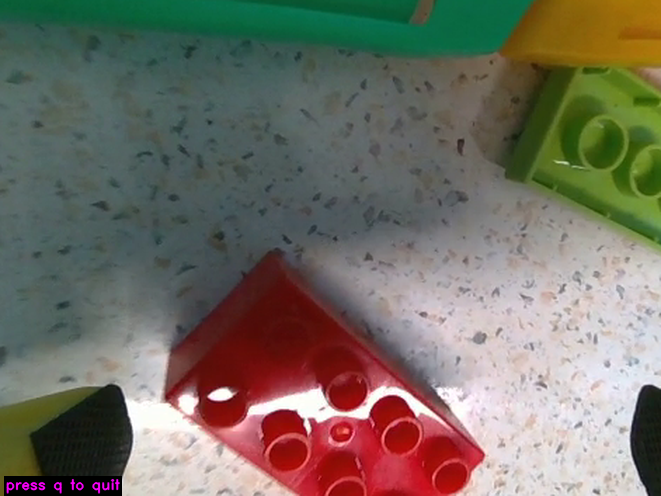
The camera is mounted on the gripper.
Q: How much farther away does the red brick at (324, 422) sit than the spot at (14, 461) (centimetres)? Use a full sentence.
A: The camera's distance to the red brick at (324, 422) is greater than its distance to the spot at (14, 461) by 4.0 cm.
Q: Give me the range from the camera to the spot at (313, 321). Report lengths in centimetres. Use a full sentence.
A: The camera is separated from the spot at (313, 321) by 10.6 cm.
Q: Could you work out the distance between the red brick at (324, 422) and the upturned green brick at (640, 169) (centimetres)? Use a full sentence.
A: The segment joining the red brick at (324, 422) and the upturned green brick at (640, 169) has a length of 9.3 cm.
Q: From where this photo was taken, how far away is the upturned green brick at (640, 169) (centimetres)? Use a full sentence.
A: In camera coordinates, the upturned green brick at (640, 169) has a depth of 12.4 cm.
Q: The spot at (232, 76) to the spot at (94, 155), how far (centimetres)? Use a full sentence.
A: The straight-line distance between the spot at (232, 76) and the spot at (94, 155) is 3.0 cm.
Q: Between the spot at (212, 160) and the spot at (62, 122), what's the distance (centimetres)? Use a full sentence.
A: Measured point to point, the spot at (212, 160) and the spot at (62, 122) are 2.8 cm apart.
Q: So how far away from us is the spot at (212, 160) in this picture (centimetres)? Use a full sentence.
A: The spot at (212, 160) sits 11.1 cm from the camera.
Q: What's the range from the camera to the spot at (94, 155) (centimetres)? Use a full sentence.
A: The camera is separated from the spot at (94, 155) by 10.7 cm.
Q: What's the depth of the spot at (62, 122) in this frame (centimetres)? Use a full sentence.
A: Measured from the camera, the spot at (62, 122) is 10.4 cm away.
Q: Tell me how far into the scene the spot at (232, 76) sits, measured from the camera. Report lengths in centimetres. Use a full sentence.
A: The distance between the camera and the spot at (232, 76) comes out to 10.8 cm.
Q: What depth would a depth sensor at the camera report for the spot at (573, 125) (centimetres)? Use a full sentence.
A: In this image, the depth of the spot at (573, 125) is roughly 11.7 cm.
